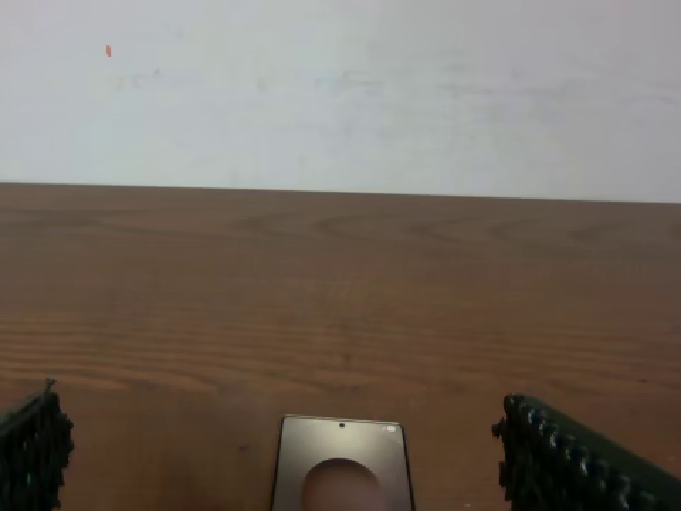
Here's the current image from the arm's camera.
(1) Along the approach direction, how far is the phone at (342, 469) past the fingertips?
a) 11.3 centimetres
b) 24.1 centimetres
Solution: a)
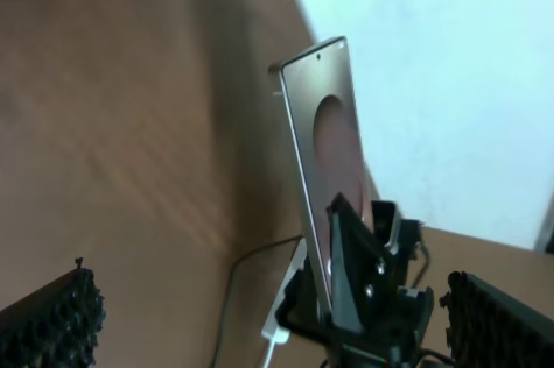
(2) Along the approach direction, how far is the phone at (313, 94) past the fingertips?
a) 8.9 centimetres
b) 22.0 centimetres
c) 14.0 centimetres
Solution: c)
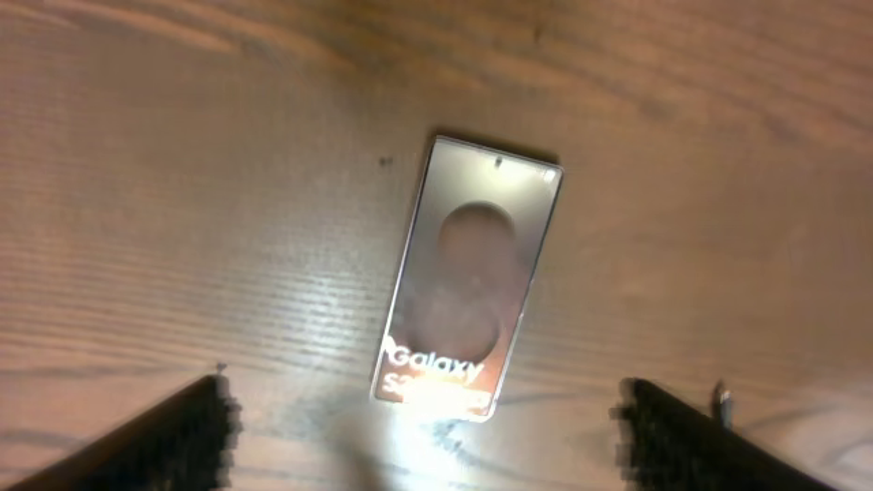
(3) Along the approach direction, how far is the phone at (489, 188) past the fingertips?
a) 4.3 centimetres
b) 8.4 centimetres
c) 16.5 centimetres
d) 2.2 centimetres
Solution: c)
